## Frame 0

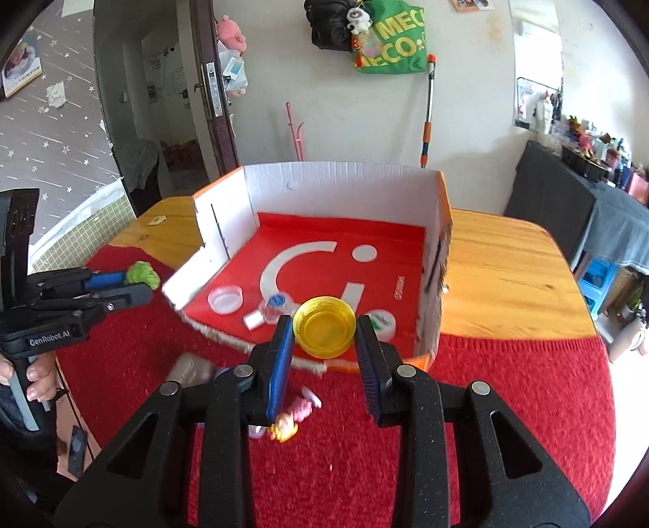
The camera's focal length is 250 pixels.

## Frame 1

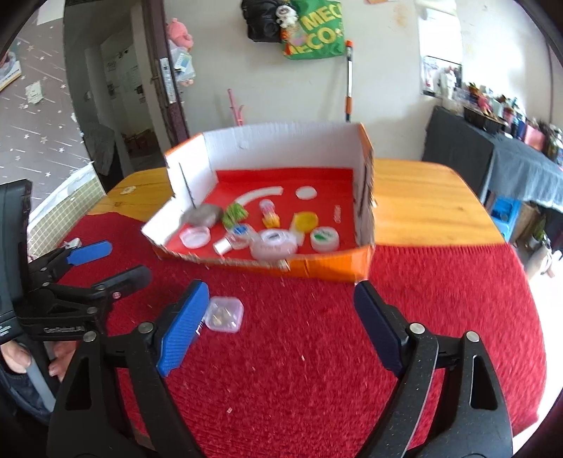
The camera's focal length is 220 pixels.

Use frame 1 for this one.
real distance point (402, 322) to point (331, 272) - 126mm
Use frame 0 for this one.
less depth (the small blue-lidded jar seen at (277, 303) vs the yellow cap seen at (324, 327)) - the yellow cap
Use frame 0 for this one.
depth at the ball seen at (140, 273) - 158mm
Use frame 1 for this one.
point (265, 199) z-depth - 354mm
